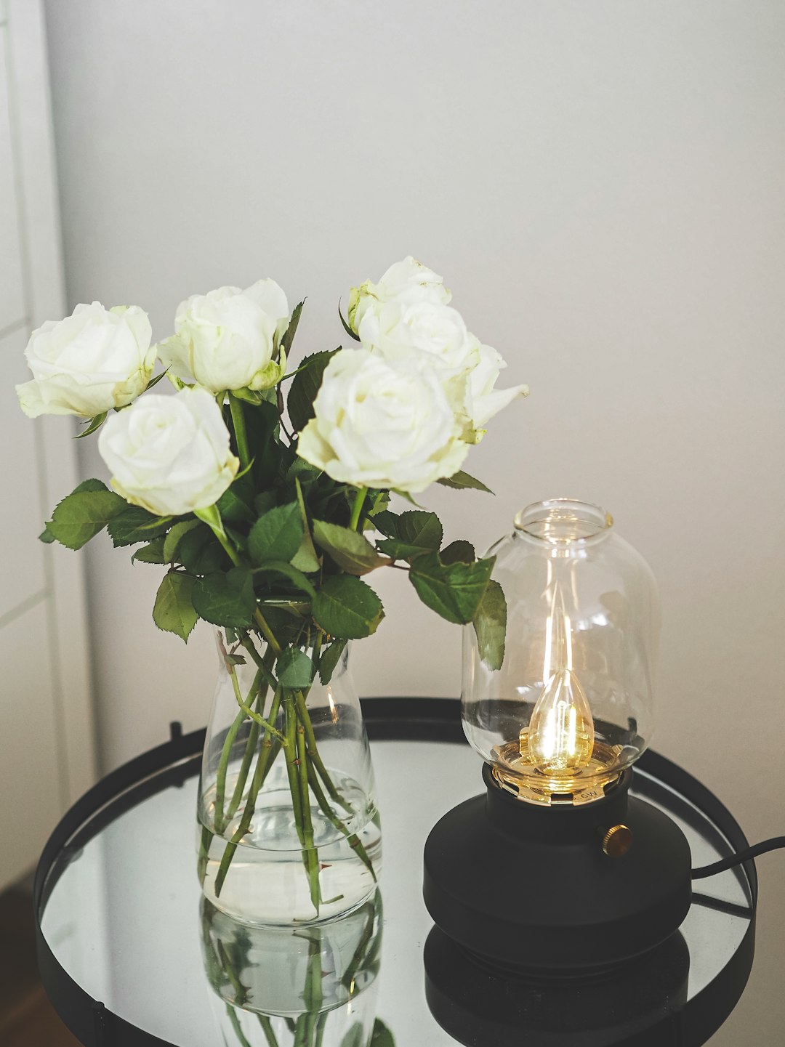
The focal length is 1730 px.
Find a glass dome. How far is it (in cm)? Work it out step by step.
Location: (565, 657)
Edges: (550, 802), (580, 503)
Size in the image = √((580 − 550)² + (802 − 503)²) = 301 px
Actual size ≈ 16.4 cm
Distance from the camera = focal length × actual size / size in the image = 1730 × 16.4 / 301 = 94.3 cm
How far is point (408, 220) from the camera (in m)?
1.187
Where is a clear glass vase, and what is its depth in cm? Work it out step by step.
Location: (286, 788)
Edges: (259, 638), (294, 923)
Size in the image = √((294 − 259)² + (923 − 638)²) = 287 px
Actual size ≈ 15.5 cm
Distance from the camera = focal length × actual size / size in the image = 1730 × 15.5 / 287 = 93.4 cm
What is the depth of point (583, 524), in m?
0.949
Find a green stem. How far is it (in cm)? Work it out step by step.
Location: (251, 800)
Edges: (217, 896), (280, 693)
Size in the image = √((280 − 217)² + (896 − 693)²) = 213 px
Actual size ≈ 11.3 cm
Distance from the camera = focal length × actual size / size in the image = 1730 × 11.3 / 213 = 91.8 cm
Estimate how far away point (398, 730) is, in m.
1.213
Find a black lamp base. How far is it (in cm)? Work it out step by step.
Location: (557, 882)
Edges: (424, 878), (689, 883)
Size in the image = √((689 − 424)² + (883 − 878)²) = 265 px
Actual size ≈ 14.0 cm
Distance from the camera = focal length × actual size / size in the image = 1730 × 14.0 / 265 = 91.4 cm
